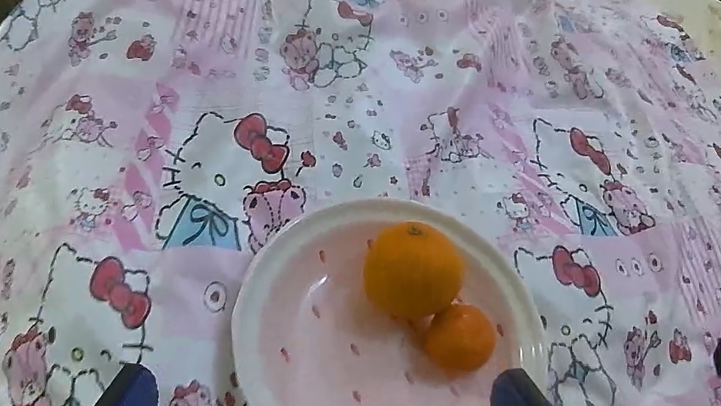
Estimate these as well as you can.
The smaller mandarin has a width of 0.044 m.
